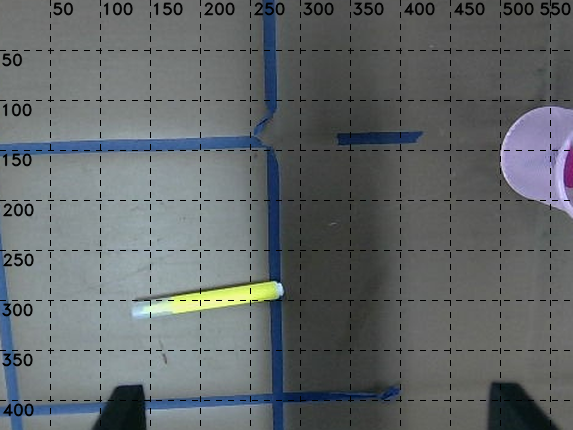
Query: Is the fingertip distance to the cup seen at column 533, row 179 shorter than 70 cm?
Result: Yes
